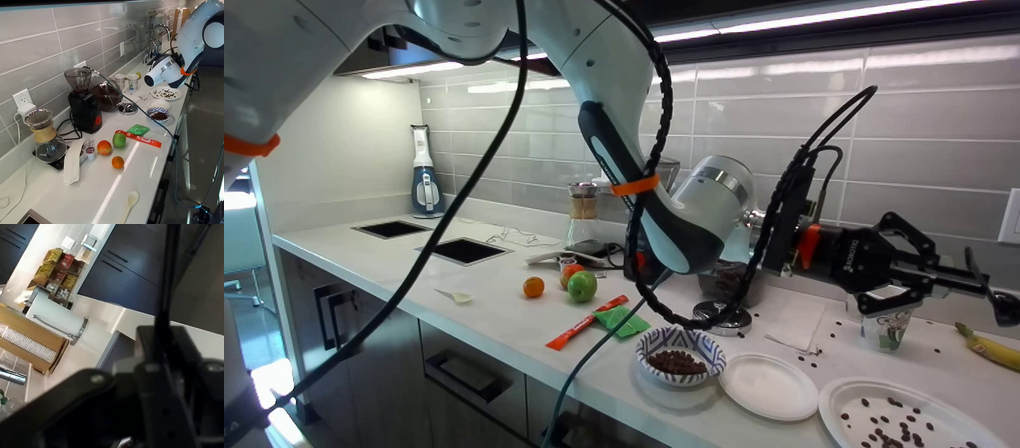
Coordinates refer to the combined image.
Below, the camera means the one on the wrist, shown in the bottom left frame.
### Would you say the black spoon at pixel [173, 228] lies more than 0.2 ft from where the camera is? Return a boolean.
True

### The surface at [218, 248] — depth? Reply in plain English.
The surface at [218, 248] appears at a camera distance of 11.8 ft.

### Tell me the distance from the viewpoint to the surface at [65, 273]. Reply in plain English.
The surface at [65, 273] sits 12.3 ft from the camera.

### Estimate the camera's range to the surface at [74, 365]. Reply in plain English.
The surface at [74, 365] has a depth from the camera of 5.9 ft.

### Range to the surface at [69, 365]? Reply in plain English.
Seen from the camera, the surface at [69, 365] lies at a depth of 6.4 ft.

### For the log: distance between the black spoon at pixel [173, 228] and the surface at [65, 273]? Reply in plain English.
The distance from the black spoon at pixel [173, 228] to the surface at [65, 273] is 12.1 ft.

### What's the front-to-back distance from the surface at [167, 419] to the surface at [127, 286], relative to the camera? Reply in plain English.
Taking the surface at [167, 419] as the reference, the surface at [127, 286] is farther away by 12.0 ft.

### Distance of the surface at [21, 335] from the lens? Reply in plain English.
In this image, the depth of the surface at [21, 335] is roughly 7.4 ft.

